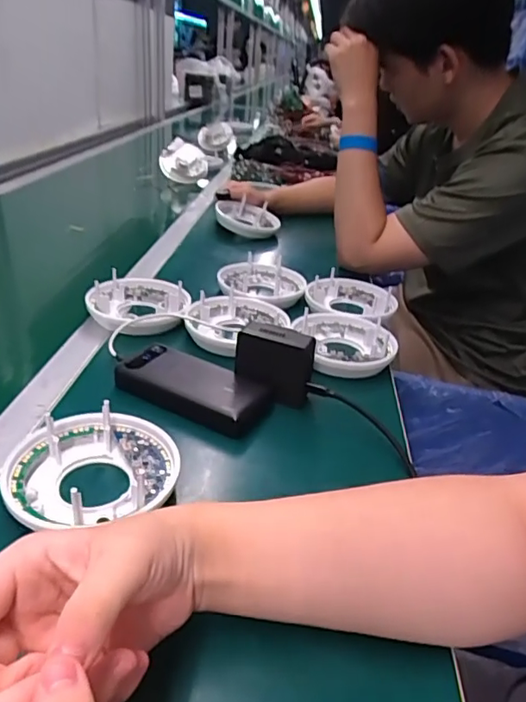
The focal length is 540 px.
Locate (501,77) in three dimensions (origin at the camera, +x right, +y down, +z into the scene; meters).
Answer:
(0.367, -0.422, 0.828)

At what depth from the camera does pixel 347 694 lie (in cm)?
30.9

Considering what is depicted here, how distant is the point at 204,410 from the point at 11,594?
0.268 meters

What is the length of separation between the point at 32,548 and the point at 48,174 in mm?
1596

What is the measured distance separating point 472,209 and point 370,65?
0.257m

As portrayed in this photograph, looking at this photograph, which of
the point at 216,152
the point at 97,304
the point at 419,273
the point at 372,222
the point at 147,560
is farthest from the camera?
the point at 216,152

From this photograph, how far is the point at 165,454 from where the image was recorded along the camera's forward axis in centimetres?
45.6

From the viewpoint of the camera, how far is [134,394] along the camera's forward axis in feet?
1.791

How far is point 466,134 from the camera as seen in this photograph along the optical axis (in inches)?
35.59

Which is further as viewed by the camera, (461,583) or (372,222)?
(372,222)

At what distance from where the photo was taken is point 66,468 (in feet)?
1.462

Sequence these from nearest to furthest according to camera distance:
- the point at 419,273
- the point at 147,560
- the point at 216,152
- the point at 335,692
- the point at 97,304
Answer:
the point at 147,560, the point at 335,692, the point at 97,304, the point at 419,273, the point at 216,152

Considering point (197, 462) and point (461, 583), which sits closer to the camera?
point (461, 583)

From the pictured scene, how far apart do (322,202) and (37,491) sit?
0.967m

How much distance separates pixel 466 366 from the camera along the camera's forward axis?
3.146 ft

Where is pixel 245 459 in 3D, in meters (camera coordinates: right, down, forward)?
(-0.016, 0.097, 0.483)

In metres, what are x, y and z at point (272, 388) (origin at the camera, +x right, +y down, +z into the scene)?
(0.009, 0.038, 0.545)

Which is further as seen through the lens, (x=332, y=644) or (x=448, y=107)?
(x=448, y=107)

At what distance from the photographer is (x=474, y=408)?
0.907 meters

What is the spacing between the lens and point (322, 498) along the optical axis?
36.1 cm

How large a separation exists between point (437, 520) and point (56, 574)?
0.226m

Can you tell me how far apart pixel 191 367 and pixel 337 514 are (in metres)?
0.259

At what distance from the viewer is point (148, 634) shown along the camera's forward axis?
0.299 metres
